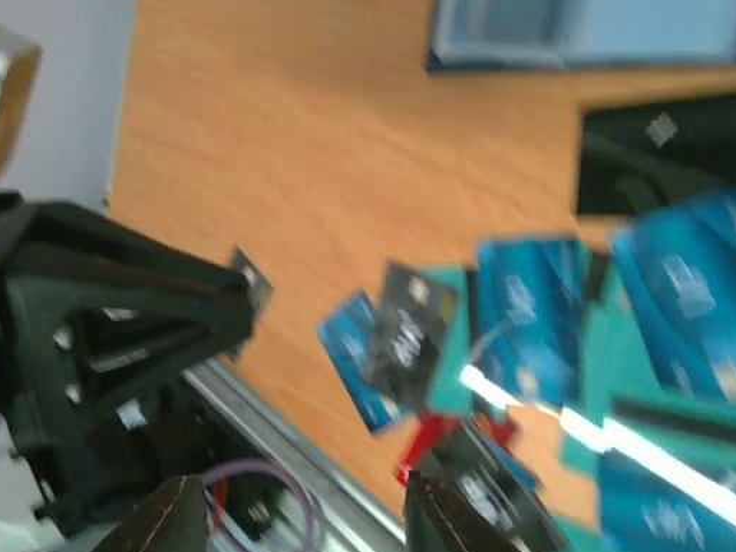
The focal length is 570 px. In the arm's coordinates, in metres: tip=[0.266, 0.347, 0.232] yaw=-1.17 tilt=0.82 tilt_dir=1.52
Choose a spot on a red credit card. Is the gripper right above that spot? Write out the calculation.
Red credit card: pixel (435, 427)
Where the gripper would land: (649, 337)
Gap right in the picture ≈ -0.110 m
Gap up in the picture ≈ -0.070 m
Picture right, in the arm's axes = (cos(yaw), sin(yaw)) = (cos(-1.17), sin(-1.17)) = (0.390, -0.921)
Picture up, in the arm's axes = (-sin(yaw), cos(yaw)) = (0.921, 0.390)
Move = gap right · picture right + gap up · picture up = -0.110 · (0.390, -0.921) + (-0.070) · (0.921, 0.390) = (-0.107, 0.074) m
Target = tip + move = (0.266, 0.347) + (-0.107, 0.074) = (0.159, 0.421) m
Distance to move = √((-0.107)² + 0.074²) = 0.130 m
Lined up (within 0.02 m)? 0.130 ≥ 0.02, so no
